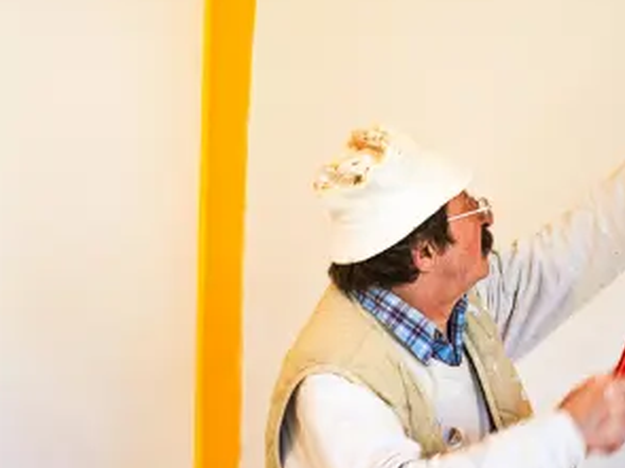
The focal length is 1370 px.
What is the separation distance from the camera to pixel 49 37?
2306 millimetres

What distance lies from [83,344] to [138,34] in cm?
58

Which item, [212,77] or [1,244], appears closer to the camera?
[1,244]

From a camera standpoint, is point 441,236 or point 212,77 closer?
point 441,236

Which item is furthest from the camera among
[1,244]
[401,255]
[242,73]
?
[242,73]

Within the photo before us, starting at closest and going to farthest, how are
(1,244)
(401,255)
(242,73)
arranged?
(401,255) < (1,244) < (242,73)

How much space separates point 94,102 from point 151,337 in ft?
1.48

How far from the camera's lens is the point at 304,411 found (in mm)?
1513

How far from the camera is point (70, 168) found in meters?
2.35

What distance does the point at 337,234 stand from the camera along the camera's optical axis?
1649 millimetres

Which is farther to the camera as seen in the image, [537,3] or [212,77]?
[212,77]

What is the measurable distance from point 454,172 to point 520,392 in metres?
0.29

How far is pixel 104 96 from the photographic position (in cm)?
243

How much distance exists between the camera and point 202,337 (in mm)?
2661

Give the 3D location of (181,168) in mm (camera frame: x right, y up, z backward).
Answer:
(-251, 125, -2614)

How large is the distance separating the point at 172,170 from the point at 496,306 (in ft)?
2.99

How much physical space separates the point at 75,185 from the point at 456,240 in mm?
927

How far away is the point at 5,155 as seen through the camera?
2.21 metres

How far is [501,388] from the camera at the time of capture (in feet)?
5.50

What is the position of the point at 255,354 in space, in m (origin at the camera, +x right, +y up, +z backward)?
(-0.11, -0.23, -2.56)

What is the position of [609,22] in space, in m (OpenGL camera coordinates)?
(0.46, 0.33, -2.14)

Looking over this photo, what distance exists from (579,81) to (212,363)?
3.00 ft

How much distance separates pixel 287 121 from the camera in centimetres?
254
